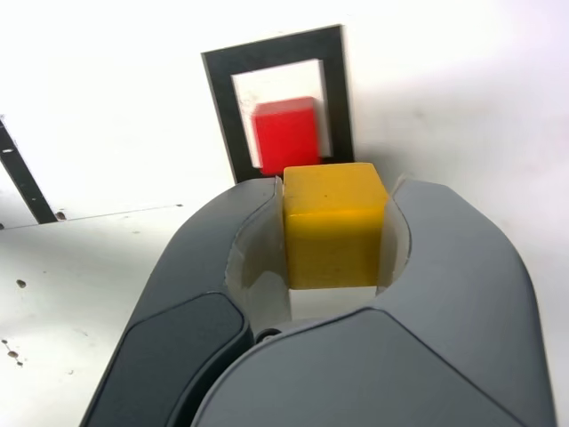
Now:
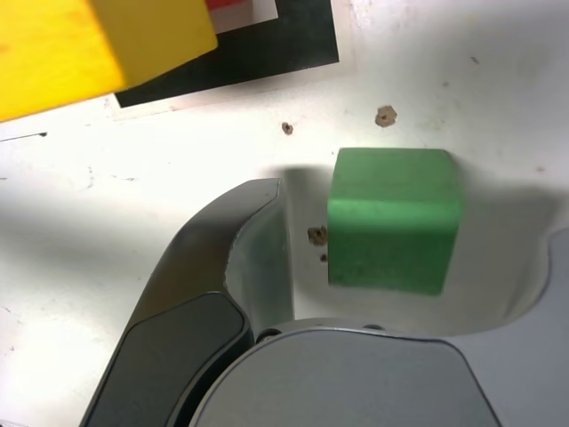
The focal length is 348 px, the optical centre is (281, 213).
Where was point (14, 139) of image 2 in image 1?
[156, 208]
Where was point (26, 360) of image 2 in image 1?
[79, 383]
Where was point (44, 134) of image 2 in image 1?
[180, 205]
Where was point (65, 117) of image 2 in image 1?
[198, 196]
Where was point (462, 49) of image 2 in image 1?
[407, 170]
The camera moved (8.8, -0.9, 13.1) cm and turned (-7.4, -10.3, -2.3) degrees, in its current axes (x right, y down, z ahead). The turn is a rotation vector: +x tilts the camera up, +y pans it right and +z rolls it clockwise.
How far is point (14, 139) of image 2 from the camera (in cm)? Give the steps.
In image 1: (156, 208)
Lens distortion: small
Corrected for the turn = (156, 208) rotated by (7.4, 10.3, 2.3) degrees = (223, 160)
Disparity in x = 223 - 14 = 209 px
Pixels from centre = 223 - 281 = -58 px
Depth = (focal length * move right - pixels from centre * move ahead) / disparity = (348 * 8.8 - (-58) * 13.1) / 209 = (3062.4 - (-759.8)) / 209 = 3822.2 / 209 = 18.3 cm
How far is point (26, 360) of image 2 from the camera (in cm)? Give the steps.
In image 1: (79, 383)
Lens distortion: small
Corrected for the turn = (79, 383) rotated by (7.4, 10.3, 2.3) degrees = (158, 313)
Disparity in x = 158 - 26 = 132 px
Pixels from centre = 158 - 281 = -123 px
Depth = (focal length * move right - pixels from centre * move ahead) / disparity = (348 * 8.8 - (-123) * 13.1) / 132 = (3062.4 - (-1611.3)) / 132 = 4673.7 / 132 = 35.4 cm
